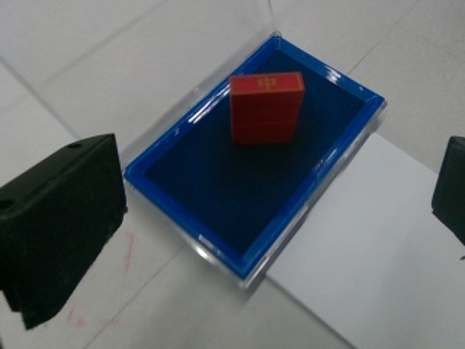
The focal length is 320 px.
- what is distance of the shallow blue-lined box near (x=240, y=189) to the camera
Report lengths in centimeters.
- Around 16.1 centimeters.
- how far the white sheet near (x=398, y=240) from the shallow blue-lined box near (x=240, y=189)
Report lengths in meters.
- Around 0.087 meters.
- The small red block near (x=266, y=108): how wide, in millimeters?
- Around 31 millimeters.
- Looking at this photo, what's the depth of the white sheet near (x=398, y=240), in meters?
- Around 0.165 meters.
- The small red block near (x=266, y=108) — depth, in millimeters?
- Around 144 millimeters.
